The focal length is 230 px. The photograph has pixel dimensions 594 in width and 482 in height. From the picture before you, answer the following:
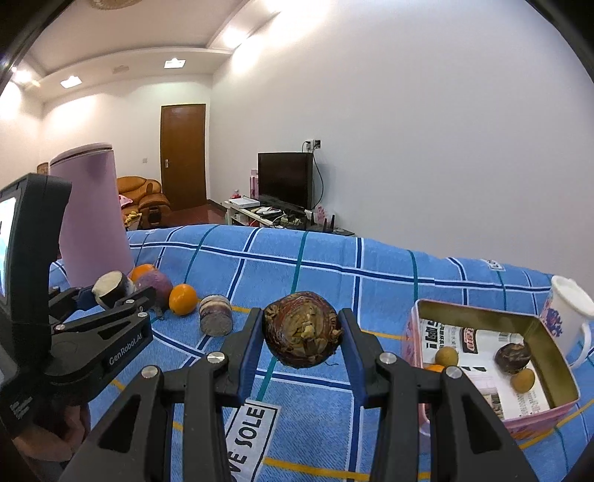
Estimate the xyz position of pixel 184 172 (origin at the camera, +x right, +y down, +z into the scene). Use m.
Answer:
(-2.194, -1.578, 3.754)

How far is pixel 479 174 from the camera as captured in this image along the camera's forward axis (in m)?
0.82

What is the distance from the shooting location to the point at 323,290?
0.28 meters

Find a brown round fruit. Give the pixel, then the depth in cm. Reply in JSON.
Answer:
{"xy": [302, 334], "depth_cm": 9.8}

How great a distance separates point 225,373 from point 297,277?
0.22m

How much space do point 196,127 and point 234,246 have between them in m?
4.47

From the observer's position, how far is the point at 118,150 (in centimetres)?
274.5

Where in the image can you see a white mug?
(564, 308)

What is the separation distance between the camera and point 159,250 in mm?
342

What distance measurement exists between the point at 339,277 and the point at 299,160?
158.8 centimetres

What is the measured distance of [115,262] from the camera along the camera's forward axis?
10.63 inches

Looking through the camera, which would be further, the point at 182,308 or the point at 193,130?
the point at 193,130

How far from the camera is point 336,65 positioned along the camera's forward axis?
126.8cm

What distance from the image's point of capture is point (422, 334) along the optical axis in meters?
0.22

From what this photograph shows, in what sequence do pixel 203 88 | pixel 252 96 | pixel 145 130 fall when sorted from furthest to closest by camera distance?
1. pixel 203 88
2. pixel 145 130
3. pixel 252 96

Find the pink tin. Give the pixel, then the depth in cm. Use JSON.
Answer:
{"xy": [483, 313], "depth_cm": 19.7}

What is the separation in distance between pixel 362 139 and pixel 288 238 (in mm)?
1324

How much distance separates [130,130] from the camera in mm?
2764

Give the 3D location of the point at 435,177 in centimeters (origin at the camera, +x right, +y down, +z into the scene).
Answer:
(73.6, -42.6, 102.7)

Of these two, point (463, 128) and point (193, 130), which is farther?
point (193, 130)
